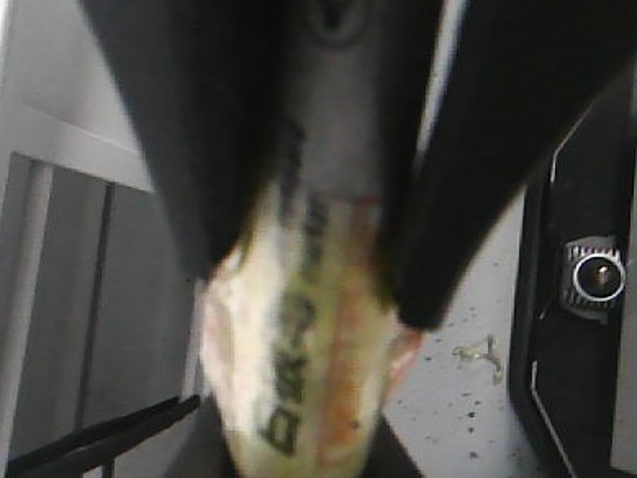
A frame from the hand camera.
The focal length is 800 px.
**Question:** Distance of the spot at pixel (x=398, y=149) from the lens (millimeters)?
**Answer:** 68

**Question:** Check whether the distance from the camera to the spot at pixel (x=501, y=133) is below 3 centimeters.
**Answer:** no

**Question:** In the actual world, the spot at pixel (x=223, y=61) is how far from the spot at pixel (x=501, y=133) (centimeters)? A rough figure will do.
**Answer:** 2

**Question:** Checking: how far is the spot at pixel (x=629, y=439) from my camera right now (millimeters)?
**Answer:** 761

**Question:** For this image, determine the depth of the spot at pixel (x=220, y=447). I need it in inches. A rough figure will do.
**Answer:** 4

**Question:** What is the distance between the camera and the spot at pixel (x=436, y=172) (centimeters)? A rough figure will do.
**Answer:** 6

